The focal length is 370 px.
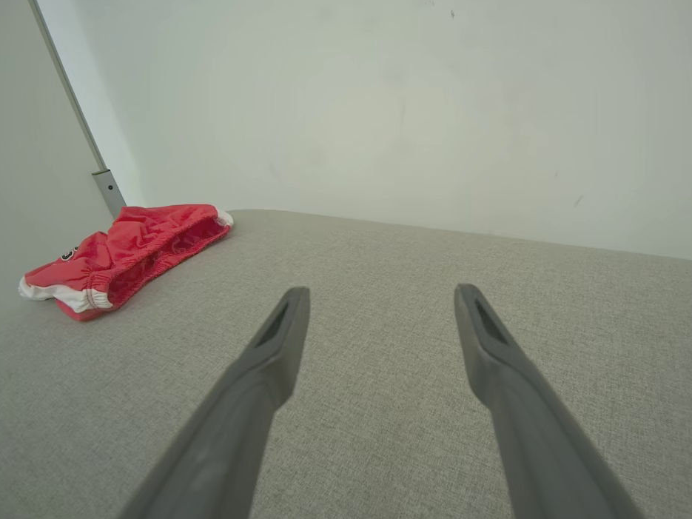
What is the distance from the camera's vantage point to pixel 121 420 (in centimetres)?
25.2

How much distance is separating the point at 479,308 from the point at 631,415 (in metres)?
0.15

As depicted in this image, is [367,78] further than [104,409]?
Yes

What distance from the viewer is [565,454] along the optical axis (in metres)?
0.06

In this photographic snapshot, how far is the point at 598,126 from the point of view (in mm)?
433

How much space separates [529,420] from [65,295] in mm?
422

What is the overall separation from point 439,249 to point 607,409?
0.764 feet

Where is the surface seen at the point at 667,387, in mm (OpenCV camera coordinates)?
(184, 73, 176)

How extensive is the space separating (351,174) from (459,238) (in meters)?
0.34

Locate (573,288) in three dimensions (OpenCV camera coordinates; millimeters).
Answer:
(189, 23, 278)

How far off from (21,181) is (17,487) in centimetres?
96.6

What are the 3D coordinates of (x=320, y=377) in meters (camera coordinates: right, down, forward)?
(-0.016, 0.079, 0.241)

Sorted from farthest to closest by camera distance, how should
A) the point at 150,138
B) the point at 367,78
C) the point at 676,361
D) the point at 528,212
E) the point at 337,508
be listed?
the point at 150,138, the point at 367,78, the point at 528,212, the point at 676,361, the point at 337,508

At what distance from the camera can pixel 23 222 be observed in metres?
0.96

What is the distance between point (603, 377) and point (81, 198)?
122.5 cm

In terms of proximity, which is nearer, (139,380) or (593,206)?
(139,380)

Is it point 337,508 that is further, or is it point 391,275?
point 391,275

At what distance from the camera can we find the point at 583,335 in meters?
0.23

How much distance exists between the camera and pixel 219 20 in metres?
0.74

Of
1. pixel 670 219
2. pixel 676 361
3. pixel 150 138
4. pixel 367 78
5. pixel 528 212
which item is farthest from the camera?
pixel 150 138

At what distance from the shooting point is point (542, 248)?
0.36m

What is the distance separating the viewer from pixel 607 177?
44.6 centimetres

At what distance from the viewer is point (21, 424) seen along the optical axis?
0.914ft
